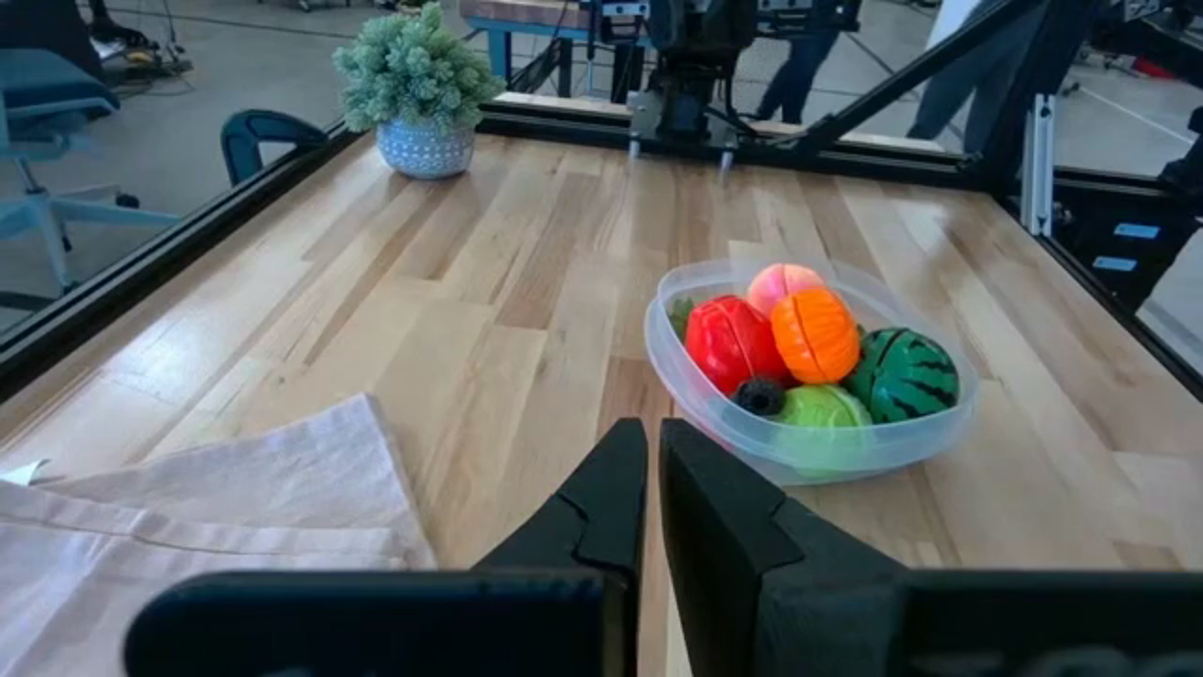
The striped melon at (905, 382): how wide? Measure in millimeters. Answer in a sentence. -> It measures about 56 millimeters.
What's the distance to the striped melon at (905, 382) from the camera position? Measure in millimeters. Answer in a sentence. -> I'd say 310 millimeters.
